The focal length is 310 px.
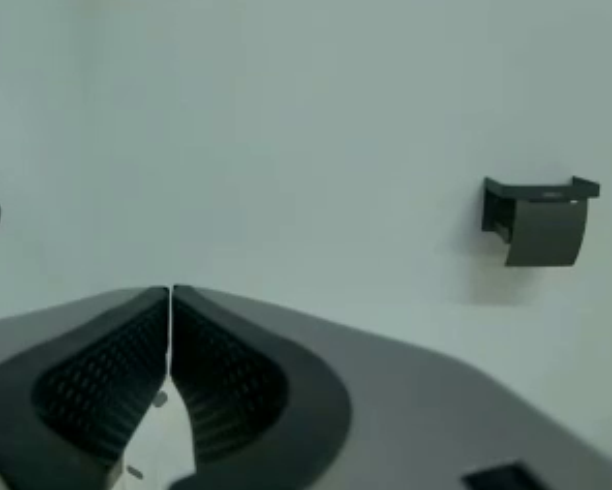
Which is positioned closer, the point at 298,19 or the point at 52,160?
the point at 298,19

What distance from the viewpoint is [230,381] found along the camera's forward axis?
97 millimetres

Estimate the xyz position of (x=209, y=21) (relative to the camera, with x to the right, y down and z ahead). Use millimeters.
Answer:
(-192, -516, 583)

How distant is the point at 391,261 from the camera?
67.3 centimetres

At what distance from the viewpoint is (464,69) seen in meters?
0.532

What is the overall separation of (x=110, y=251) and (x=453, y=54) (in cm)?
101.3

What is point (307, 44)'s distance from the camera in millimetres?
567

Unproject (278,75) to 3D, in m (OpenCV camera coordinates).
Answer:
(-0.039, -0.347, 0.598)

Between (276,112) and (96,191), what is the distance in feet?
2.057

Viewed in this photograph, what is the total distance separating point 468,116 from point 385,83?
163 mm

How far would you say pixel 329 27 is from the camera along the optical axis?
1.796ft

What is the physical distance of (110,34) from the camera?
63.7 centimetres

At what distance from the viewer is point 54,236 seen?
73.4cm

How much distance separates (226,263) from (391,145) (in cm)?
45.0

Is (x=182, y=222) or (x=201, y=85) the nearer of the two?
(x=201, y=85)

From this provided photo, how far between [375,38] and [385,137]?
0.629 ft

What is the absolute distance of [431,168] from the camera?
0.602m

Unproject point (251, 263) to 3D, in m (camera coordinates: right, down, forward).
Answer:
(-0.123, 0.045, 0.746)

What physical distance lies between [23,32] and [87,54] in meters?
0.234

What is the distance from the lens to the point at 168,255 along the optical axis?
0.801m

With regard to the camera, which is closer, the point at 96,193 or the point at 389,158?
the point at 389,158
